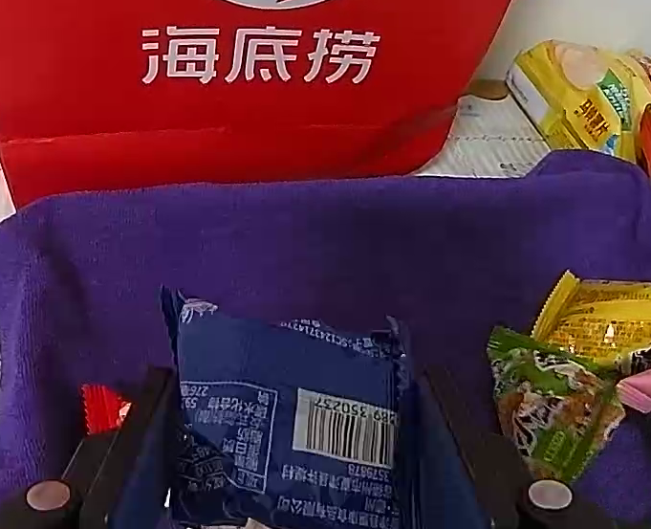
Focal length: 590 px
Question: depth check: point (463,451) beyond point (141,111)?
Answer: No.

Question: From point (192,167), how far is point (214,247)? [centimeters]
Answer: 4.1 centimeters.

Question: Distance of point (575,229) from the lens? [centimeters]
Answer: 31.0 centimeters.

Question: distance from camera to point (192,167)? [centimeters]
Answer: 25.9 centimeters.

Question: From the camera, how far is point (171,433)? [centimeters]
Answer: 10.0 centimeters.

